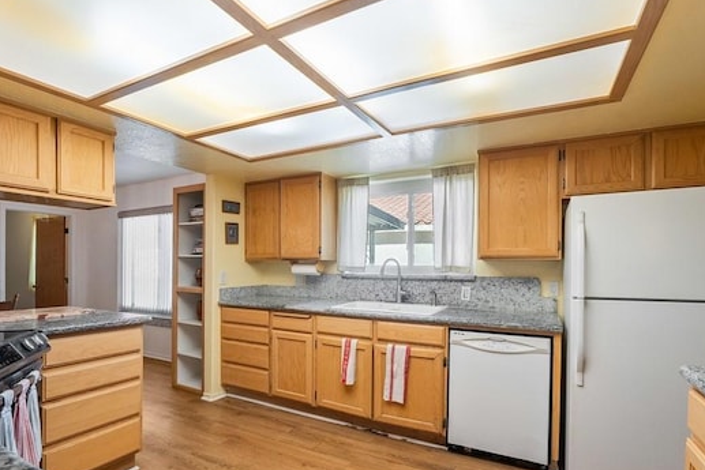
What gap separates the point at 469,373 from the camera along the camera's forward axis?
2343mm

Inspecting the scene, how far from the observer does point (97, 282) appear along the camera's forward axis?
5.22 m

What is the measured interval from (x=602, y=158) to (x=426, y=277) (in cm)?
145

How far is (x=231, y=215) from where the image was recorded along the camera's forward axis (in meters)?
3.61

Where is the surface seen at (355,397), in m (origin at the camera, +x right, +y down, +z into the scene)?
(0.02, 1.21, 2.70)

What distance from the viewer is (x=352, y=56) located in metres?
1.51

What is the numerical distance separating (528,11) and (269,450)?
2665 mm

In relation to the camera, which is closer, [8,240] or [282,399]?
[282,399]

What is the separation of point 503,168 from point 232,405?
291 centimetres

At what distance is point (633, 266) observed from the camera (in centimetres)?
185

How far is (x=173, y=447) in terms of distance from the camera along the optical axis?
2.39 meters

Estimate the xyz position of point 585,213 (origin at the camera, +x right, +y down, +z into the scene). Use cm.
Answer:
(121, -11, 196)

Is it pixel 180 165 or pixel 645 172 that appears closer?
pixel 645 172

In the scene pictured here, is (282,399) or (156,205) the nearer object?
(282,399)

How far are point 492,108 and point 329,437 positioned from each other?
236cm

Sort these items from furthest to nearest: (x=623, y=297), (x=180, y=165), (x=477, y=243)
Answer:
(x=180, y=165), (x=477, y=243), (x=623, y=297)

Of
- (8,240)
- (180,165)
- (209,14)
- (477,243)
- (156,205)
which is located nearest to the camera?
(209,14)

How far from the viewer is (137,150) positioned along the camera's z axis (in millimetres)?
2689

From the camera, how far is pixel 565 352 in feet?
7.37

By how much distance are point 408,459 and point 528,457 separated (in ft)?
2.34

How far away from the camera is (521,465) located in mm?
2207

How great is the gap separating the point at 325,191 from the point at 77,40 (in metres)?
2.16

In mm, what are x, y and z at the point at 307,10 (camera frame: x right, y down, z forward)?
(-146, -720, 1241)
